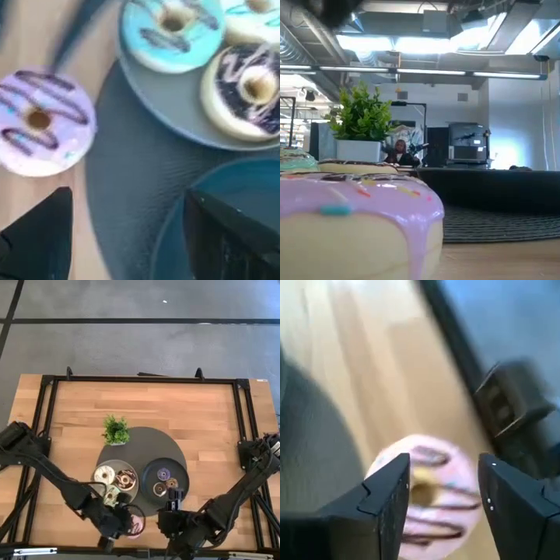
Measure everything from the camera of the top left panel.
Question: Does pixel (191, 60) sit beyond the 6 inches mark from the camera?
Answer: Yes

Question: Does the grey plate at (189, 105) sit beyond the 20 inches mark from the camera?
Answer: No

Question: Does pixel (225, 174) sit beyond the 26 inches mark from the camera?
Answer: No

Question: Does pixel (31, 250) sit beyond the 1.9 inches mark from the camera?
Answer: Yes

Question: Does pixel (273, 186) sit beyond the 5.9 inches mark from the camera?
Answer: Yes

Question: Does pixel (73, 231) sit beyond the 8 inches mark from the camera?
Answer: Yes

